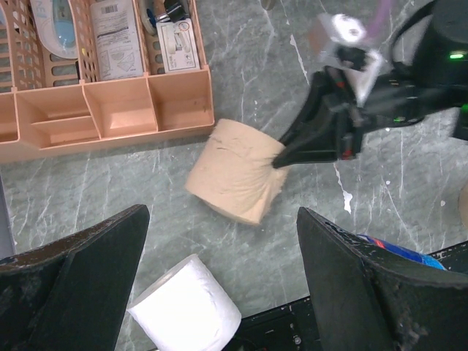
The gripper's maximum opening is 200 millimetres. Is the tan roll at x=232, y=175 narrow enough to go between the fingers? (Y/N)
Y.

In the camera image, is the plain white roll at x=186, y=312 up or down from the tan roll at x=232, y=175?
Down.

